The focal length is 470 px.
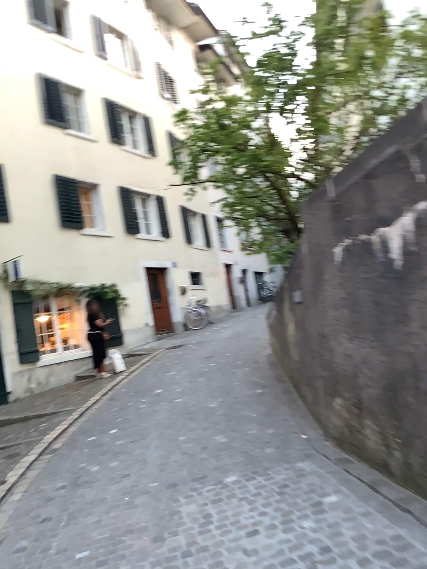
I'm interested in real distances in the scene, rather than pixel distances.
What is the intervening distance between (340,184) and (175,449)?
9.82 feet

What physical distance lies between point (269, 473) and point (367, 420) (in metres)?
0.88

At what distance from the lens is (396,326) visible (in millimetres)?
3021

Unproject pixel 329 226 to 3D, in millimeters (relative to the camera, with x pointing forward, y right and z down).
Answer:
(3938, 970, -429)

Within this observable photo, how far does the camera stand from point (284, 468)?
12.2 ft

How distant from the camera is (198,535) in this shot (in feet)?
9.66

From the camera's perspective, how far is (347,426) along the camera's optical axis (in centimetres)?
373

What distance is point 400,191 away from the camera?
9.50ft

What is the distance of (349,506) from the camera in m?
2.93

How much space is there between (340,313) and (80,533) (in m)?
2.51

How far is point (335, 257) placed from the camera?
12.7ft

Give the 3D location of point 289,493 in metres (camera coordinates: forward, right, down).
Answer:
(3.28, 0.53, 1.49)

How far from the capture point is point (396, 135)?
9.63 ft

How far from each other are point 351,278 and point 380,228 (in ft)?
1.83

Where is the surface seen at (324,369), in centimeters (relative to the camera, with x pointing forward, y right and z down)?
(421, 100, 81)

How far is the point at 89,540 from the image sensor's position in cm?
315
